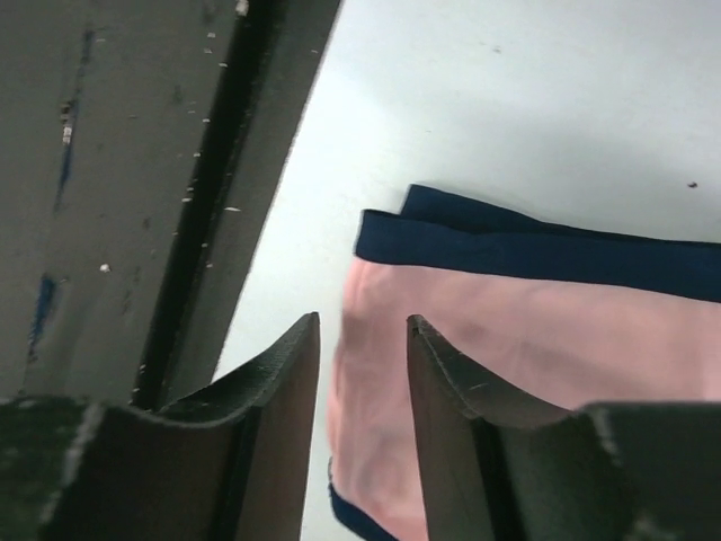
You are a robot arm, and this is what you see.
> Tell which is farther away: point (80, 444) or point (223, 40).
point (223, 40)
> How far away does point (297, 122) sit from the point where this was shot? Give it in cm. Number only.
17.6
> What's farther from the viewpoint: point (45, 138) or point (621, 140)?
point (45, 138)
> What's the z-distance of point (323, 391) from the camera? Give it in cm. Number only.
19.4
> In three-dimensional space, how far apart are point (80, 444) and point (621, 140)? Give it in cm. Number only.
16.6
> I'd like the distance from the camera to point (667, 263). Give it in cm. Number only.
14.4
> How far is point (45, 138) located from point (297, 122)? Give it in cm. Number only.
11.6
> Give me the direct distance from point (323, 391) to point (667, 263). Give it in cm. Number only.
13.9
